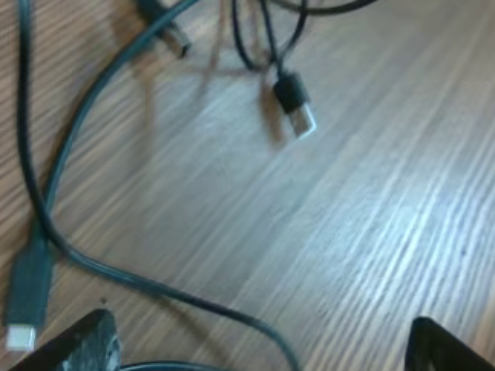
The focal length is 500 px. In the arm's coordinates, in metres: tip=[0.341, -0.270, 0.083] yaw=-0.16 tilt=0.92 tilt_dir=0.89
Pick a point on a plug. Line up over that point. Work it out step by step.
Plug: at (290, 91)
Where the gripper would land: (113, 327)
Error right in the picture ≈ 0.073 m
Error up in the picture ≈ 0.108 m
Picture right, in the arm's axes = (cos(yaw), sin(yaw)) = (cos(-0.16), sin(-0.16)) = (0.987, -0.159)
Picture up, in the arm's axes = (-sin(yaw), cos(yaw)) = (0.159, 0.987)
Move = error right * picture right + error up * picture up = 0.073 * (0.987, -0.159) + 0.108 * (0.159, 0.987) = (0.089, 0.095) m
New position = tip + move = (0.341, -0.270) + (0.089, 0.095) = (0.430, -0.175) m
Distance to move = sqrt(0.089^2 + 0.095^2) = 0.130 m
Lined up before moving (within 0.02 m)? 0.130 >= 0.02, so no
